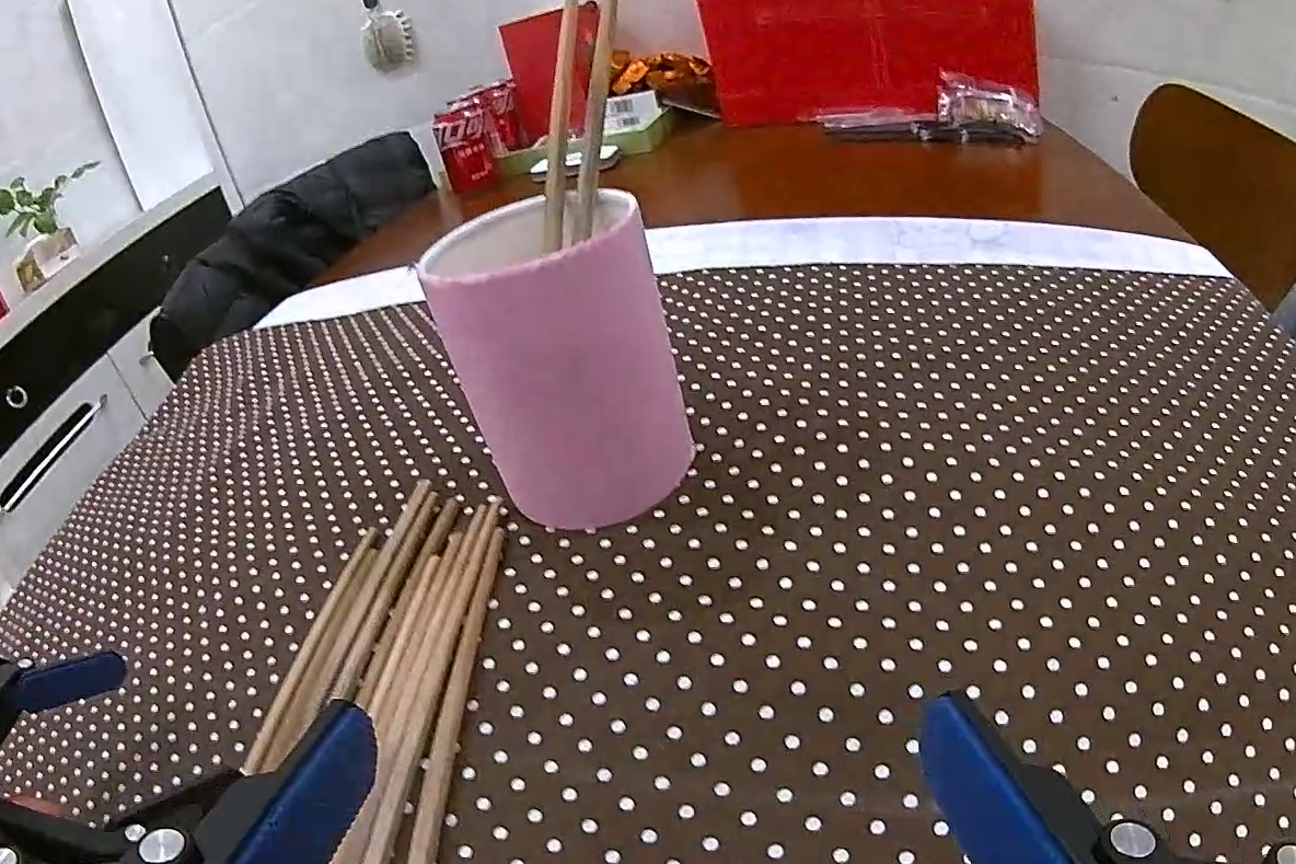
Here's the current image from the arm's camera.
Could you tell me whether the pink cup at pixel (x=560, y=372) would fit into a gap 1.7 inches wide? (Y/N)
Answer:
N.
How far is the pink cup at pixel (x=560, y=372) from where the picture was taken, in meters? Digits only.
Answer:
0.218
